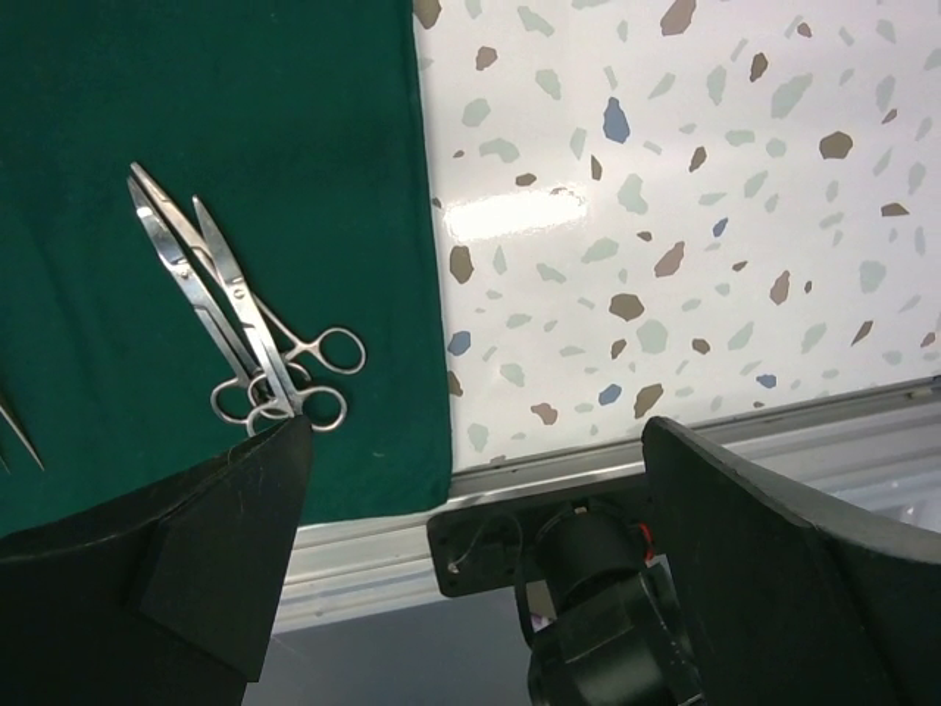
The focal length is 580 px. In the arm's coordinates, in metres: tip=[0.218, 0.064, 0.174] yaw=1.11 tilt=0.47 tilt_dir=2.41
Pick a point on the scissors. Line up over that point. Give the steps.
Scissors: pixel (8, 415)
Going straight down, the gripper lands at: (436, 267)
Offset right in the picture ≈ -0.225 m
Offset up in the picture ≈ -0.068 m
Picture right, in the arm's axes = (cos(yaw), sin(yaw)) = (cos(1.11), sin(1.11)) = (0.445, 0.896)
Picture up, in the arm's axes = (-sin(yaw), cos(yaw)) = (-0.896, 0.445)
Move = offset right · picture right + offset up · picture up = -0.225 · (0.445, 0.896) + (-0.068) · (-0.896, 0.445) = (-0.039, -0.232) m
Target = tip + move = (0.218, 0.064) + (-0.039, -0.232) = (0.179, -0.168) m
Length of the move = √((-0.039)² + (-0.232)²) = 0.235 m
Lined up before the move (within 0.02 m)? 0.235 ≥ 0.02, so no
